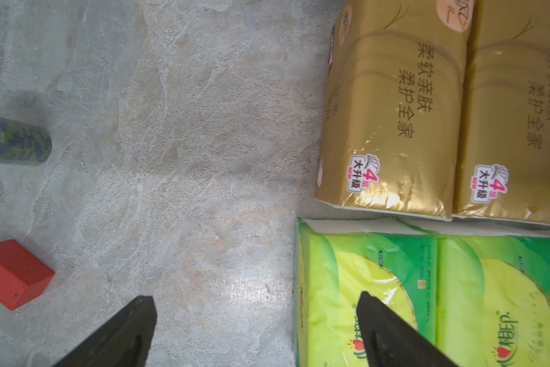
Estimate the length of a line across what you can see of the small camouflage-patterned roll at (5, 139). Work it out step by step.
Physical size ~ 3.6 cm
Opposite edges: (4, 163), (6, 119)
Size in pixels = sqrt((6 - 4)**2 + (163 - 119)**2) = 44 px
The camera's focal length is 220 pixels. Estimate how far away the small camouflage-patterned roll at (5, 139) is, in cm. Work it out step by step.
Distance from the camera = focal length * physical size / size in pixels = 220 * 3.6 / 44 = 18.0 cm
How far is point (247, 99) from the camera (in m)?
0.223
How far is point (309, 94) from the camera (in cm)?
22.2
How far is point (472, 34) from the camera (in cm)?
16.4
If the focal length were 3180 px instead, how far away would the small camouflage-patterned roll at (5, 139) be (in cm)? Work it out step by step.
Distance from the camera = focal length * physical size / size in pixels = 3180 * 3.6 / 44 = 260.2 cm
